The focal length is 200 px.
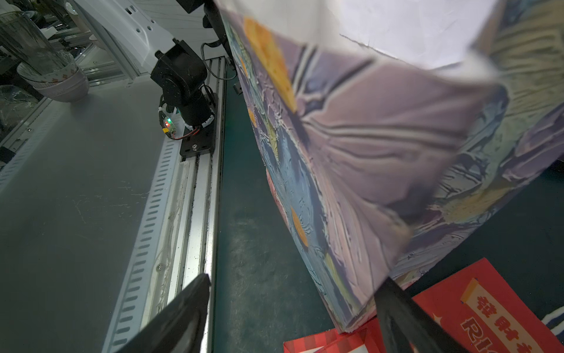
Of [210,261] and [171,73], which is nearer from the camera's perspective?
[210,261]

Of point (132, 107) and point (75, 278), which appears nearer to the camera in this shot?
point (75, 278)

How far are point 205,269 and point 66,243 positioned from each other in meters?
0.255

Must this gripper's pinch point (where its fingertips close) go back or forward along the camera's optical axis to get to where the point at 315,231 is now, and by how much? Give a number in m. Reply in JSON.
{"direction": "forward", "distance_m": 0.032}

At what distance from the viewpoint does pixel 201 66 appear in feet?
1.236

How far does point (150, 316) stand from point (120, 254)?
0.371 ft

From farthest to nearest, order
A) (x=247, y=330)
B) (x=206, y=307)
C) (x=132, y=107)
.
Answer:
(x=132, y=107), (x=247, y=330), (x=206, y=307)

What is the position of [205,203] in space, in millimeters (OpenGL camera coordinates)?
(-146, -51, -346)

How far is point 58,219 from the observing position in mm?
358

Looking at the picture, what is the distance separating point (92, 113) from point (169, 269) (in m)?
0.530

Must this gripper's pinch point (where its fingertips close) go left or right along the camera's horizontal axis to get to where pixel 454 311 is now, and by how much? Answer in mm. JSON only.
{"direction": "right", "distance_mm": 182}

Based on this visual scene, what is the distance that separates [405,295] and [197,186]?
0.362 meters

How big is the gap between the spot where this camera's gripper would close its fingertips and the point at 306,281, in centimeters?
18.8

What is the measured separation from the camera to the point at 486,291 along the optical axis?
22.6 cm

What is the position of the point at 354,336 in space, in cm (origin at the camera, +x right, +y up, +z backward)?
(6.9, -16.2, -21.1)

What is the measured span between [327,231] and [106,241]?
1.291 feet

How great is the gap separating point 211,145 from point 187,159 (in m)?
0.058

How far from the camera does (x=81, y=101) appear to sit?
586mm

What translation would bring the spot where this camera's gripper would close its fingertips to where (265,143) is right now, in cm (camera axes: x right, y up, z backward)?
(-2.0, 7.3, -7.1)

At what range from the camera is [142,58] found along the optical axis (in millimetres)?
336

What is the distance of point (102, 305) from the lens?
0.271 metres

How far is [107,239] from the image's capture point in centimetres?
32.7

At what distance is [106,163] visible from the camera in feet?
1.412

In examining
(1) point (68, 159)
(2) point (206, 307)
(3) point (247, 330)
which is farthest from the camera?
(1) point (68, 159)

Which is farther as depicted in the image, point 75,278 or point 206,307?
point 75,278

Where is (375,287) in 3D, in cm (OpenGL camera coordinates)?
(3.9, -4.9, -9.0)

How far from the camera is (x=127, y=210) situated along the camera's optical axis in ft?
1.168
